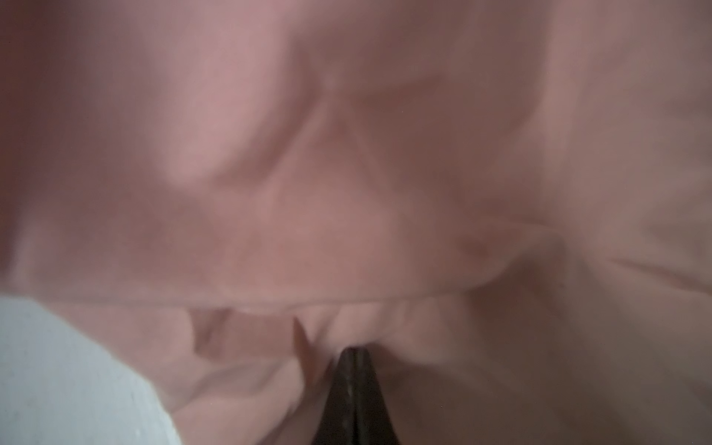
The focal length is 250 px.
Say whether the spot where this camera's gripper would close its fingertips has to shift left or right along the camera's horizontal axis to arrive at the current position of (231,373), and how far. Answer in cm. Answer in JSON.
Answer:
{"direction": "left", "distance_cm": 4.6}

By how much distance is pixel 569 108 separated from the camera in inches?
4.64

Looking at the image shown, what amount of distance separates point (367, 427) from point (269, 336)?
0.052m

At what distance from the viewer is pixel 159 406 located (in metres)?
0.107

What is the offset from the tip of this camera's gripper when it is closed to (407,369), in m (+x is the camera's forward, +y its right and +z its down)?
(0.005, 0.022, 0.006)

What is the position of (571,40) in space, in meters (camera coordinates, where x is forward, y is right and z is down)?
(0.120, 0.104, -0.080)

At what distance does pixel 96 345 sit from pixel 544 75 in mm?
237

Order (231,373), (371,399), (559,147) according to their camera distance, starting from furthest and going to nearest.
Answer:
(559,147) → (231,373) → (371,399)

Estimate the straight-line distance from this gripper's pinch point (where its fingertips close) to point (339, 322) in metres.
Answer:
0.014

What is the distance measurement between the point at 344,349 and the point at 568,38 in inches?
6.67

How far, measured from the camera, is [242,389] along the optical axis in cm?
9.6

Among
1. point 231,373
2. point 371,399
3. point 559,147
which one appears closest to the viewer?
point 371,399

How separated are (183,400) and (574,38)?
0.752ft

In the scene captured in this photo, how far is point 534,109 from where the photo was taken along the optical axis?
12.0 centimetres

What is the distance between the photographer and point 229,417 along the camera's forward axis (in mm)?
96

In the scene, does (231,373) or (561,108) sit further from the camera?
(561,108)

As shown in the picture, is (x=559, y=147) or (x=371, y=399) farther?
(x=559, y=147)

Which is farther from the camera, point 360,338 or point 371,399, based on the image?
point 360,338

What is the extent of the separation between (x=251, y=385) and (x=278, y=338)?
0.019 m

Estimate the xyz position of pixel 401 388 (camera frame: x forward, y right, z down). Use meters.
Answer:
(0.098, 0.018, 0.063)

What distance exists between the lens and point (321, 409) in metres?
0.097

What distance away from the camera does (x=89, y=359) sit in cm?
10.8

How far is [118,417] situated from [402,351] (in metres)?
0.122

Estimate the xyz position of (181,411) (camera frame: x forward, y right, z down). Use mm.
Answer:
(99, -69, 72)

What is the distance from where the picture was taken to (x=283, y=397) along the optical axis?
0.095 meters

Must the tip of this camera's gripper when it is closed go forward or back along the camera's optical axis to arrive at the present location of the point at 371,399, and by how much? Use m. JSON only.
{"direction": "back", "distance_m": 0.026}

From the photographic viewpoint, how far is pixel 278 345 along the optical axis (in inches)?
3.79
